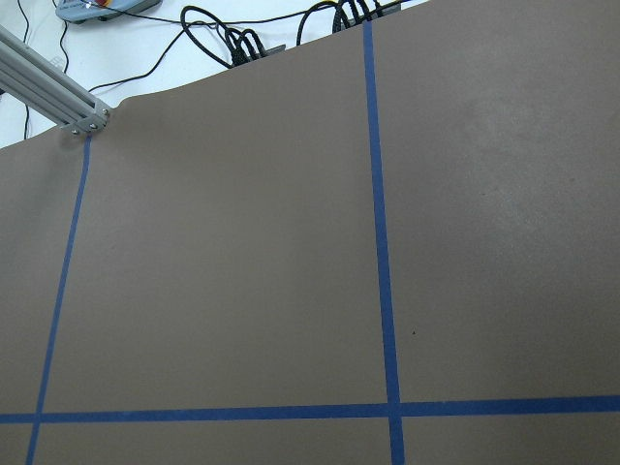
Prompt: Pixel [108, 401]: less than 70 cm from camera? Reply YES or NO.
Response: YES

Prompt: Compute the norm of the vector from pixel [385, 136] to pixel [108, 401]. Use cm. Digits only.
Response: 38.6

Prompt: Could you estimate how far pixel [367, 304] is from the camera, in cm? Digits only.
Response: 38.3

